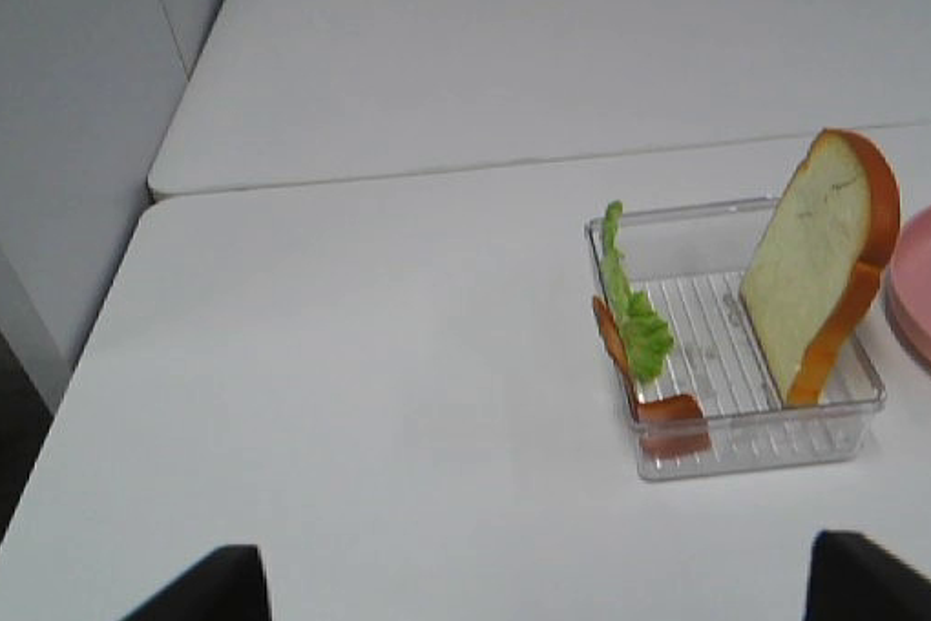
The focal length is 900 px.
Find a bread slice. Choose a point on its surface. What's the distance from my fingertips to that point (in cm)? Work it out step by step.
Where the fingertips would meet: at (530, 600), depth ~ 12.1 cm
Bread slice: at (829, 240), depth ~ 48.7 cm
Ahead = object depth - fingertip depth = 48.7 - 12.1 = 36.6 cm
Right of the fingertips ~ 16.1 cm
Down from the fingertips ~ -9.8 cm
Distance = sqrt(ahead**2 + right**2 + down**2) = sqrt(36.6**2 + 16.1**2 + (-9.8)**2) = 41.2 cm
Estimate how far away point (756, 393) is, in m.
0.540
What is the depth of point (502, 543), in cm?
47.4
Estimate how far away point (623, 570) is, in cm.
45.8
